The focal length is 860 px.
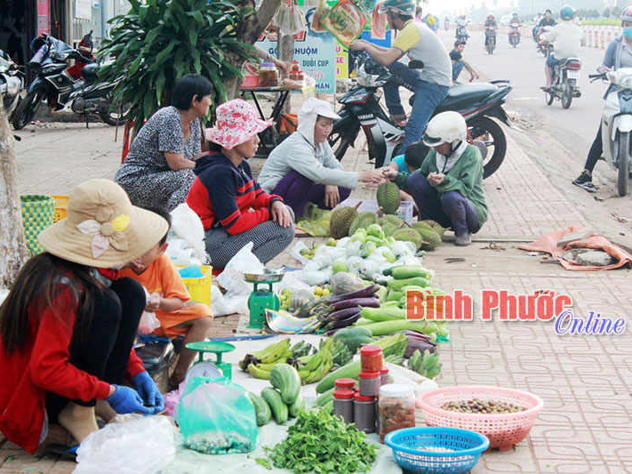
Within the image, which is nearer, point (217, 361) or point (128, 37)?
point (217, 361)

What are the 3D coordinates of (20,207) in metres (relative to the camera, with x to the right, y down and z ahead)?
(-1.65, -0.16, 4.80)

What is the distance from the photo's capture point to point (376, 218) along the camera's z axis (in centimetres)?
729

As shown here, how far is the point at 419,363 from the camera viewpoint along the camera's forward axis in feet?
14.6

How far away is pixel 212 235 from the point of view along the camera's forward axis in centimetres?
606

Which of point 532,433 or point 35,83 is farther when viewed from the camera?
point 35,83

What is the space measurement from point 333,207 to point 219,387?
14.4 ft

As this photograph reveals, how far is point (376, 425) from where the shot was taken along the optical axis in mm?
3750

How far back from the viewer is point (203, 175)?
585 centimetres

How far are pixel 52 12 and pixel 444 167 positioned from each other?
1191cm

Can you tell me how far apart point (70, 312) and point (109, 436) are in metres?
0.50

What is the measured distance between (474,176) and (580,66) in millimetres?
11060

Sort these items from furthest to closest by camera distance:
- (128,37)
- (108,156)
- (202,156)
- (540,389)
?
(108,156), (128,37), (202,156), (540,389)

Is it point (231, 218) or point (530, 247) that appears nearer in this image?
point (231, 218)

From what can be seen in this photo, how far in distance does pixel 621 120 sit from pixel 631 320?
4674 mm

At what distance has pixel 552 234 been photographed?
7501 millimetres

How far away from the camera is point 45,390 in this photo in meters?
3.38

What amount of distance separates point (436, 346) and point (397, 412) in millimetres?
1315

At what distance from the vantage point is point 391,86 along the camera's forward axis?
1002 centimetres

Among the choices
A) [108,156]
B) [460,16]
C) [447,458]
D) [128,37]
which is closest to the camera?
[447,458]

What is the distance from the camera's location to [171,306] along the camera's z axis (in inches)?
160

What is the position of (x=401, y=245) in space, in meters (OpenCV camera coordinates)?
(0.65, 0.07, 6.52)

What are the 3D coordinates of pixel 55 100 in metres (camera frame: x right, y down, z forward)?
(-4.07, -2.14, 13.44)
